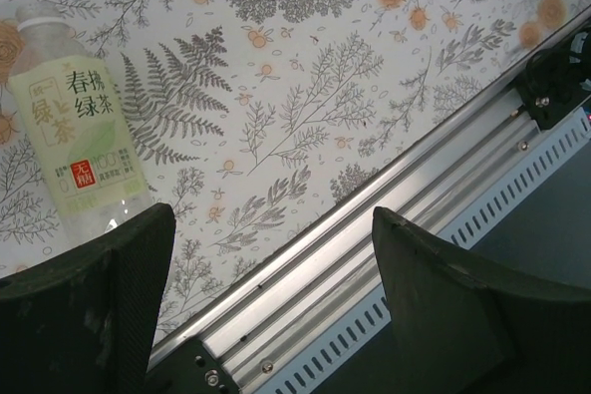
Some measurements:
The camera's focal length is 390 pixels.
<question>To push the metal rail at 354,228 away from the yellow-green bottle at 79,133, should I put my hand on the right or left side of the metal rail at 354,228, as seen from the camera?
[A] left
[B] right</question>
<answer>[A] left</answer>
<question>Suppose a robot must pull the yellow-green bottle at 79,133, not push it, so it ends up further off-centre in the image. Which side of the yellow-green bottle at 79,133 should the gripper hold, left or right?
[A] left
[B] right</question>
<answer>[A] left</answer>
